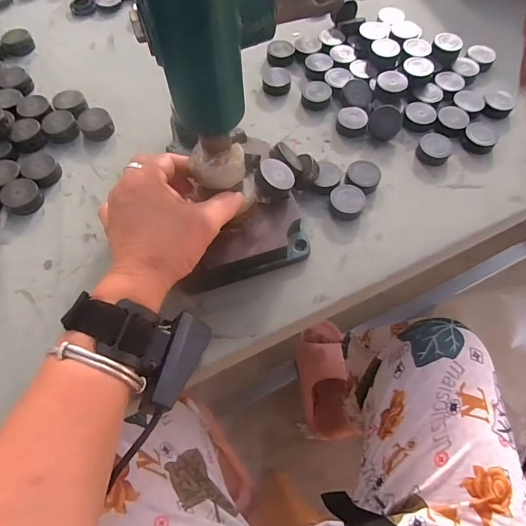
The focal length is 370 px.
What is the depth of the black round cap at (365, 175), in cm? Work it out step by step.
Edges: (348, 167), (378, 183)
Physical span ~ 3.4 cm
Span in the image = sqrt((378 - 348)**2 + (183 - 167)**2) = 34 px
Depth = focal length * physical span / span in the image = 370 * 3.4 / 34 = 37.0 cm
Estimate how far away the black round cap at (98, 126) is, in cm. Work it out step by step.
Edges: (77, 124), (114, 124)
Physical span ~ 3.9 cm
Span in the image = 114 - 77 = 37 px
Depth = focal length * physical span / span in the image = 370 * 3.9 / 37 = 39.0 cm
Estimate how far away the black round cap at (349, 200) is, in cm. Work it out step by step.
Edges: (328, 202), (366, 202)
Physical span ~ 3.5 cm
Span in the image = 366 - 328 = 38 px
Depth = focal length * physical span / span in the image = 370 * 3.5 / 38 = 34.1 cm
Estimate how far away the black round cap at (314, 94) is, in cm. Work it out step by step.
Edges: (300, 96), (331, 96)
Physical span ~ 3.5 cm
Span in the image = 331 - 300 = 31 px
Depth = focal length * physical span / span in the image = 370 * 3.5 / 31 = 41.8 cm
